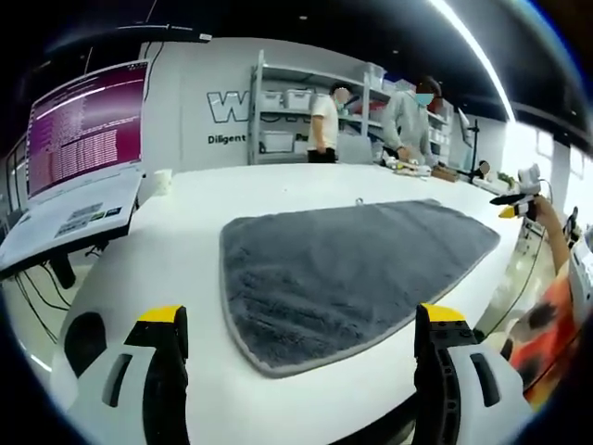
- est. distance the white table at 185,231 to the towel at 348,273 (centimetres): 31.6
- the white table at 185,231 depth from viewpoint (centimetres): 35.0
- range to the towel at 348,273 (centimetres): 26.0
